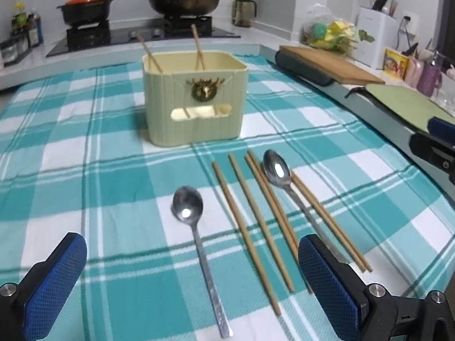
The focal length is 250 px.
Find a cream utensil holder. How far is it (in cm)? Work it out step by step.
Position in the image: (191, 105)
Opposite edges: (145, 101), (245, 93)
Size in the image = √((245 - 145)² + (101 - 93)²) = 100 px
Real size ≈ 15.5 cm
Depth = focal length · real size / size in the image = 250 · 15.5 / 100 = 38.8 cm
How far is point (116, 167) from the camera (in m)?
0.365
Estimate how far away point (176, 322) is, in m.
0.194
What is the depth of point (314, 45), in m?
0.886
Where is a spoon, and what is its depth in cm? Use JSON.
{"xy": [187, 199], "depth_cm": 29.1}
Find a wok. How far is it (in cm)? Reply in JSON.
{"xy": [177, 3], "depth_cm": 84.9}
